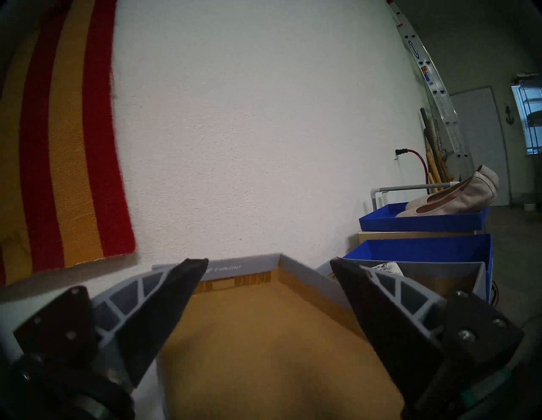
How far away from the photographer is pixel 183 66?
337 mm

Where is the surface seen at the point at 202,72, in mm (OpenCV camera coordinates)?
(-126, -257, 362)

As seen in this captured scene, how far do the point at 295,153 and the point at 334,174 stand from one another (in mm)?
172

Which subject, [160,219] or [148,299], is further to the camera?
[160,219]

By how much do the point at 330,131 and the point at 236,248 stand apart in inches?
18.16

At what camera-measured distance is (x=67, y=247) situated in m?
0.217

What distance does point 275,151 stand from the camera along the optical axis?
18.47 inches

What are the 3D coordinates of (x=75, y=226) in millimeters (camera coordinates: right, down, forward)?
(-252, 23, 229)

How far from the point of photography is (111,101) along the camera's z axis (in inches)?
10.27

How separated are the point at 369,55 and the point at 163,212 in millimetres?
1175

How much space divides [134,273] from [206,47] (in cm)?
43.2

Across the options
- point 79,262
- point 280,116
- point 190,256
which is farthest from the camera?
point 280,116

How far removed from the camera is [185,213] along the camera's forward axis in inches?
13.18

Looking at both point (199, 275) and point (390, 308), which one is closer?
point (390, 308)

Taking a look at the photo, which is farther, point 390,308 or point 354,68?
point 354,68

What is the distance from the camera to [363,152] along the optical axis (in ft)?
2.461

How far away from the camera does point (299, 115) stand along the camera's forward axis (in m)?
0.528

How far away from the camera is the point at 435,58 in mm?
2490

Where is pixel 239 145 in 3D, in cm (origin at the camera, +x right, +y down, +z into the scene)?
(-6.0, -12.6, 40.7)

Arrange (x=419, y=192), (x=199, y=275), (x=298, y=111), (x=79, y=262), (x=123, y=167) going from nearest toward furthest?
(x=199, y=275) < (x=79, y=262) < (x=123, y=167) < (x=298, y=111) < (x=419, y=192)

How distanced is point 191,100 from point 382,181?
803 millimetres

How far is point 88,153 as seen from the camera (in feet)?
0.794

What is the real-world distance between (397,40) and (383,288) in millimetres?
2187
